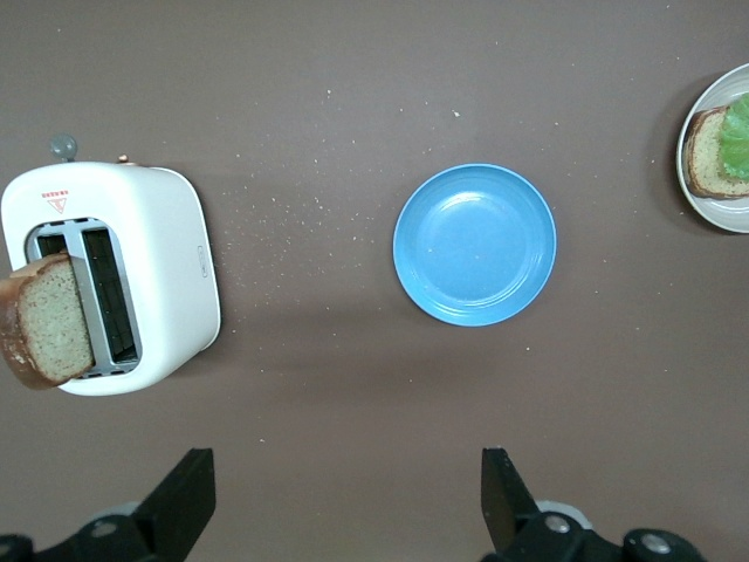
Question: Can you confirm the toaster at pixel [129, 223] lies to the right of the end effector?
Answer: No.

Question: Along the direction of approach, how far does the toaster lie ahead of the tips? Measure in centimetres. Digits only.
Answer: 25.3

Question: how far should the hand go to the side and up or down to be in front of the blue plate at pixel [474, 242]
Measure in centimetres.
Answer: right by 12.9 / up by 8.0

Question: Relative to the claw's center line in the wrist camera, how far up or down is the toaster? Measure in centimetres.
Answer: up by 9.7

Question: The bread slice at pixel [45, 342] within 80 cm of the fingers' ends?
Answer: Yes.

Question: how far in front of the tool tip is the blue plate, along the approach
Measure in centimetres. Digits only.
Answer: 41.1

